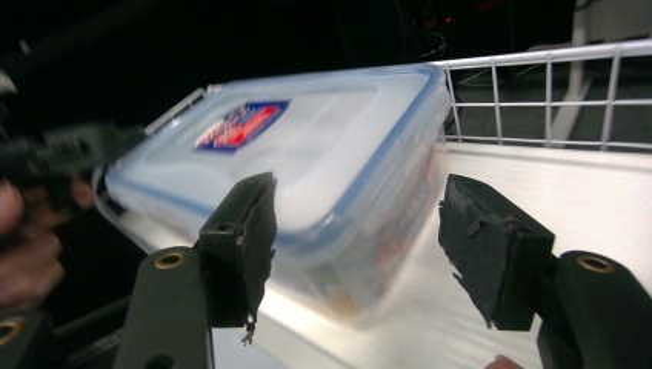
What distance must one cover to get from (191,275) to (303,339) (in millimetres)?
338

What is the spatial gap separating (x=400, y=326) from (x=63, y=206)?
0.309 metres

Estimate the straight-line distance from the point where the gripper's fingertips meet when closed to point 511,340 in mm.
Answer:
265

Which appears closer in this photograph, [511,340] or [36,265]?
[36,265]

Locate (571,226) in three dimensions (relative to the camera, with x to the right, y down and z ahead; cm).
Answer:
(24.9, 4.3, 33.6)

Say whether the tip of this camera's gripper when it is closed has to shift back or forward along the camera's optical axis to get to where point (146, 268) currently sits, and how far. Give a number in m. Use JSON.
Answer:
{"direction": "back", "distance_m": 0.048}

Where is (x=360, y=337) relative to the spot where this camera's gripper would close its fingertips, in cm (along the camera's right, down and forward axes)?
(2.7, 15.0, 22.9)

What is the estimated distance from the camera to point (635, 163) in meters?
0.358

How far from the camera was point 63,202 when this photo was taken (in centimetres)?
24.3

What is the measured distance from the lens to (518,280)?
73 mm

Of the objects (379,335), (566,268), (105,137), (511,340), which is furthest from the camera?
(379,335)

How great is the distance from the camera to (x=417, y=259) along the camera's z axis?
0.384m

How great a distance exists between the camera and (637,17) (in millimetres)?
1177

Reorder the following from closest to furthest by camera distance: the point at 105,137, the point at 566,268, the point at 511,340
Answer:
1. the point at 566,268
2. the point at 105,137
3. the point at 511,340

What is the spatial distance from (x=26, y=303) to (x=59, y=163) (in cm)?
11.4

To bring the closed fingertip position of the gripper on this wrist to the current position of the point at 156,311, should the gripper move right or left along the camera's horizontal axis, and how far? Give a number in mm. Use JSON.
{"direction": "left", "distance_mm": 37}

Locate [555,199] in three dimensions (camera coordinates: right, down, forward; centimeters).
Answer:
(25.3, 1.7, 36.5)

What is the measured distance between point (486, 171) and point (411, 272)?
17.3cm

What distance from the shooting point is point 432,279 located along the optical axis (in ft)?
1.175

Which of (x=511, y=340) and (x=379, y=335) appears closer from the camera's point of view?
(x=511, y=340)

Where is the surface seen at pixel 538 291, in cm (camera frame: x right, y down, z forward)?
(4.5, 2.3, 7.0)

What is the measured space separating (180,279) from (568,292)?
71 mm

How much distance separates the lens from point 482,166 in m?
0.442

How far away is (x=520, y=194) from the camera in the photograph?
388 millimetres

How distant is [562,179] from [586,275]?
1.280 feet

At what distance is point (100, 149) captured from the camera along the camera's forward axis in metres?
0.211

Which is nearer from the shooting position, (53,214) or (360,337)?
(53,214)
